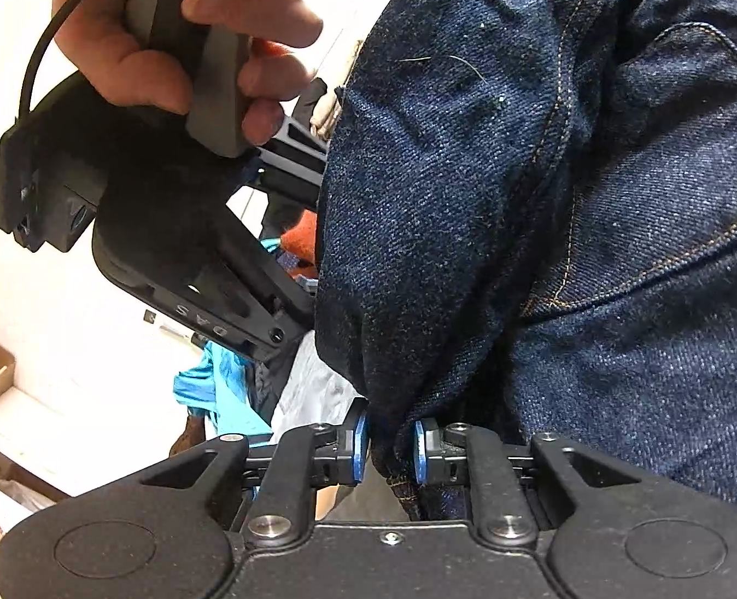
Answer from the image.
Query: I need to know which is nearer the camera, the spot at (95, 446) or the spot at (595, 467).
Result: the spot at (595, 467)
Query: the camera and the spot at (256, 401) less than 0.4 m apart? Yes or no?
Result: no
Query: please estimate depth for the spot at (165, 379)
Result: 1.60 m
Query: What's the camera's distance to the spot at (133, 372)?
Result: 1.57 m
Query: Tell me which of the spot at (93, 291) and the spot at (564, 453) is more distant from the lens.
Result: the spot at (93, 291)
Query: Checking: how far is the spot at (256, 401) from the spot at (133, 372)?
Result: 1.34 m
Query: Measure the spot at (165, 379) to the spot at (595, 467), straight line.
Result: 1.81 m
Query: If you stretched a string from the spot at (564, 453) straight to the spot at (95, 446), how long would it be?
Result: 2.16 m
